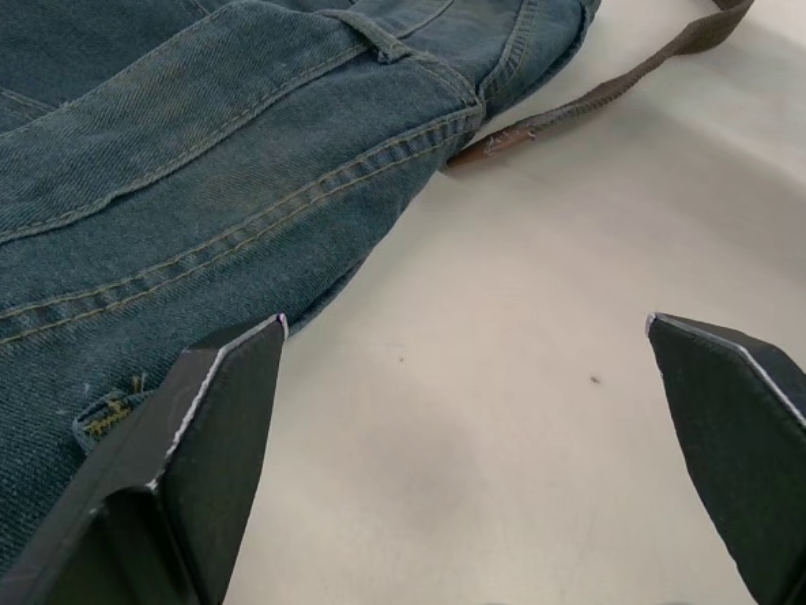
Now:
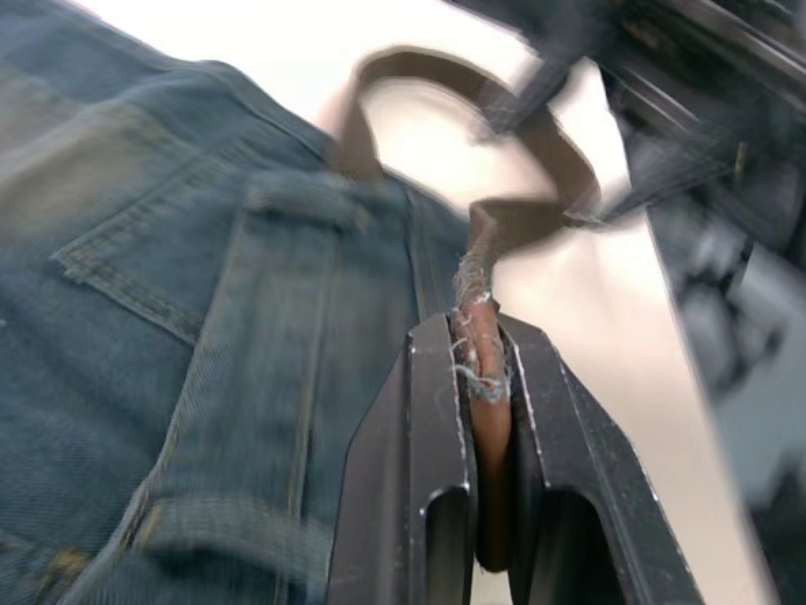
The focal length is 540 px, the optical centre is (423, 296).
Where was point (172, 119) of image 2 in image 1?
out of view
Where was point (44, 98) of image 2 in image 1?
out of view
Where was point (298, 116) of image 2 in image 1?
out of view
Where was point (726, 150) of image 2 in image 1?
out of view
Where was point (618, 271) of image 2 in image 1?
[794, 113]
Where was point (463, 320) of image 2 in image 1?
moved
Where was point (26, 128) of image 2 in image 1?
out of view
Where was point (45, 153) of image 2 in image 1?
out of view
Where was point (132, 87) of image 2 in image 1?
out of view
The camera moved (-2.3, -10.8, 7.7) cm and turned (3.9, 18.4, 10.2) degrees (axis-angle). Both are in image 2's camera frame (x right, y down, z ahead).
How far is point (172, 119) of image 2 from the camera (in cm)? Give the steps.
Same point in image 1: out of view, so can't triangulate
Depth ≈ 25.8 cm
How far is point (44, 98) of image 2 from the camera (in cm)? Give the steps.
Same point in image 1: out of view, so can't triangulate
Depth ≈ 24.1 cm
